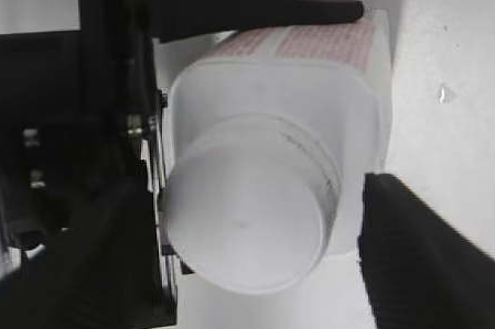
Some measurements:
The distance from the camera to the bottle is 12 cm.
Edge to edge, the cap spans 3 cm.
